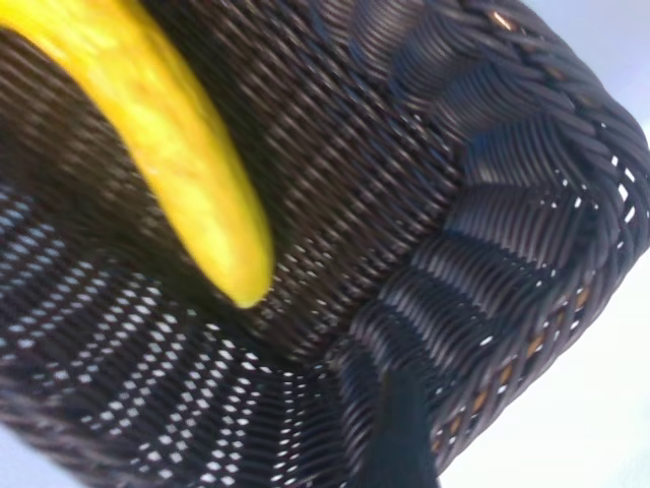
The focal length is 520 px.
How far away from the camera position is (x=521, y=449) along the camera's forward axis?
0.983ft

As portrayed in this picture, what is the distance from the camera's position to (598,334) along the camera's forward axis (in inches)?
11.57

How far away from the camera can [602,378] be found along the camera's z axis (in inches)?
11.69

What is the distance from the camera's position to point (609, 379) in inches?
11.71

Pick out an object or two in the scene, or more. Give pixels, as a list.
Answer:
- banana (172, 133)

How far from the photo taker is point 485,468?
0.299m

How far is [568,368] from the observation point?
0.295 metres

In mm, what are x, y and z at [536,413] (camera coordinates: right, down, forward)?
(118, 102, 297)

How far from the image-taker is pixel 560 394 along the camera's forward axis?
29.7 centimetres

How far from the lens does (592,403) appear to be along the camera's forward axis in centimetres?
29.9
